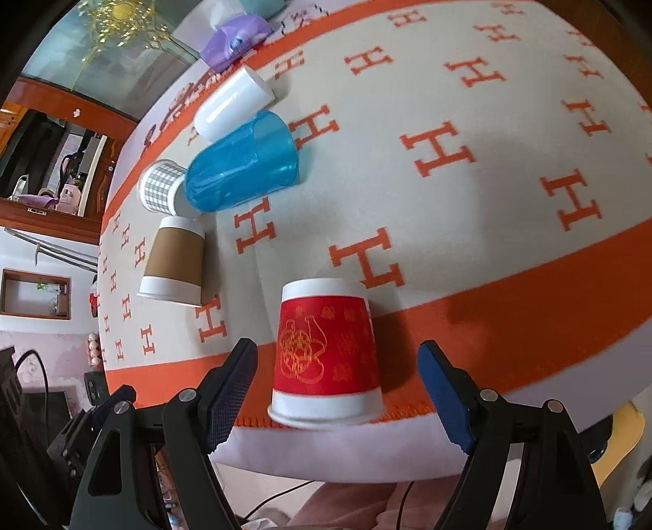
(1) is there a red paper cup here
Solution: Yes
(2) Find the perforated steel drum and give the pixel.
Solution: This photo doesn't show any perforated steel drum.
